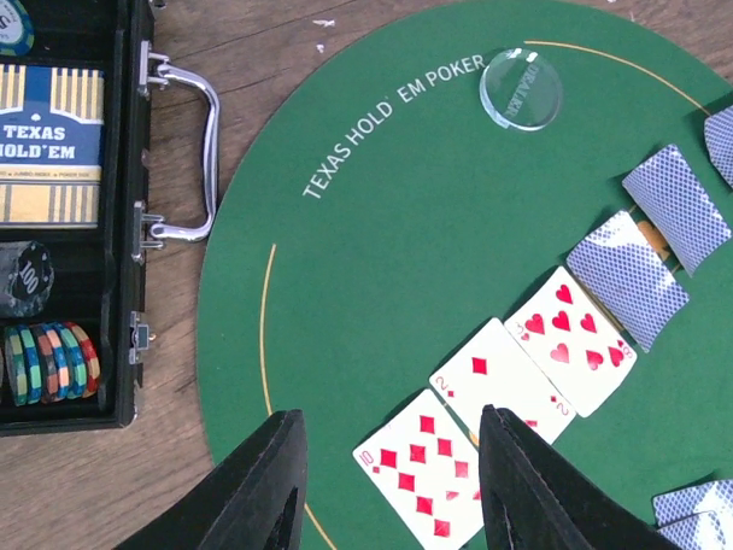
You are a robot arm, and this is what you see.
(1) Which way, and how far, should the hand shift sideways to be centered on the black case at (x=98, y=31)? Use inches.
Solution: Left 7.0 inches.
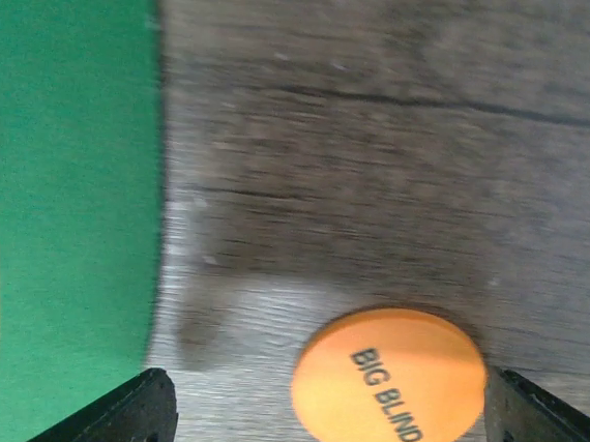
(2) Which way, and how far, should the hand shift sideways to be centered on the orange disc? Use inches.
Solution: Right 0.6 inches.
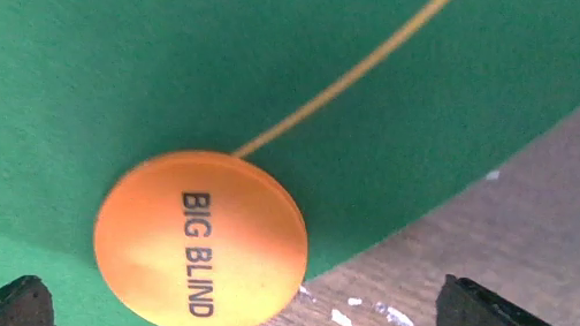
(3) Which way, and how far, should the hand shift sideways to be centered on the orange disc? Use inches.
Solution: Left 0.4 inches.
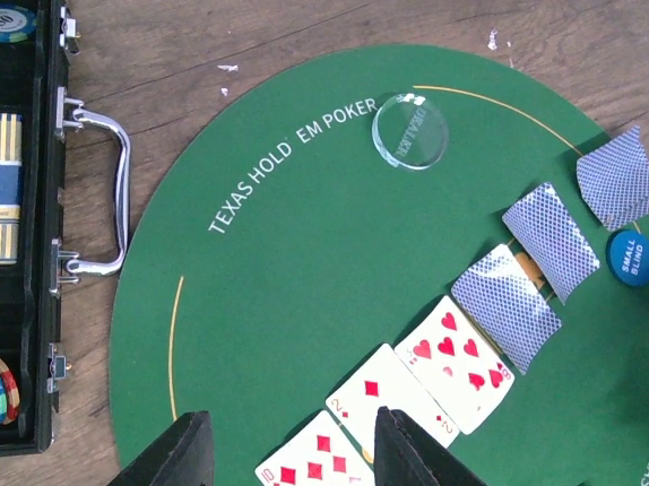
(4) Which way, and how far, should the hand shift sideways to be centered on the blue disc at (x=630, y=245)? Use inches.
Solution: Right 11.4 inches.
